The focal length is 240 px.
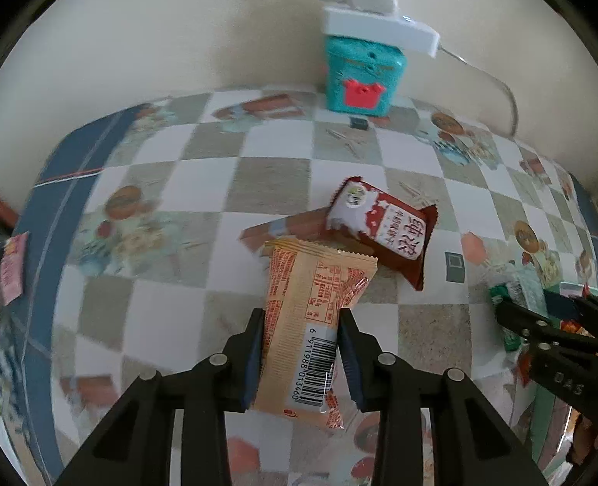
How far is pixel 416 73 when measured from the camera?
8.85 inches

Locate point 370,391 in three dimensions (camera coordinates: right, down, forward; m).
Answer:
(0.023, 0.047, 0.063)

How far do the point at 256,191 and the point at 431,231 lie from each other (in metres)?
0.135

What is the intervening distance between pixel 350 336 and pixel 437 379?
0.040 m

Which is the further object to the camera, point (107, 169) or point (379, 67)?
point (107, 169)

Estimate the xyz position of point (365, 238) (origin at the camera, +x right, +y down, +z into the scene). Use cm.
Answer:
(4.1, -0.3, 14.4)

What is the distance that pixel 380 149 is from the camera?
0.211 m

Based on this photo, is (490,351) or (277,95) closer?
(490,351)

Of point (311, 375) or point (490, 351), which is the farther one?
point (490, 351)

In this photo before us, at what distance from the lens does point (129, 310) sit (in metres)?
0.143

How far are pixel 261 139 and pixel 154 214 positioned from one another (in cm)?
12.2

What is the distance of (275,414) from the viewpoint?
3.46 inches

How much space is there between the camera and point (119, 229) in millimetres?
173

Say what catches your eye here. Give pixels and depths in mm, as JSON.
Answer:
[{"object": "orange packet", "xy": [310, 325], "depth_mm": 103}]

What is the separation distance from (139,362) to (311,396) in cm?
12.9

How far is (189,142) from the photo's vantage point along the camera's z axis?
0.216 m

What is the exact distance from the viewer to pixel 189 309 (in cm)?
14.6

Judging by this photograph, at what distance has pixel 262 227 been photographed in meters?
0.173
